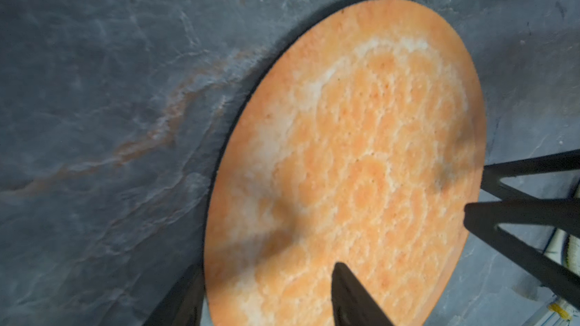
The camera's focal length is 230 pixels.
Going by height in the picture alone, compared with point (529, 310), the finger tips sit higher.
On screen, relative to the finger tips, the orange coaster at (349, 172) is higher.
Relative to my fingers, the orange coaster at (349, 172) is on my right.
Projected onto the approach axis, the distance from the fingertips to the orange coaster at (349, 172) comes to 0.035m.
